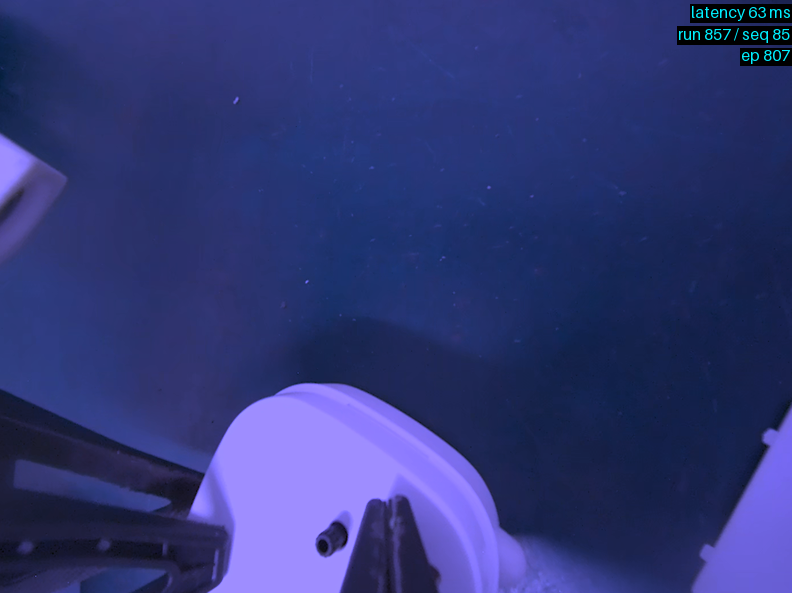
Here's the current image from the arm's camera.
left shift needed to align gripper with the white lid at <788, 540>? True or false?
False

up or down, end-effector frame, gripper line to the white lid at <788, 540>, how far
0.6cm down

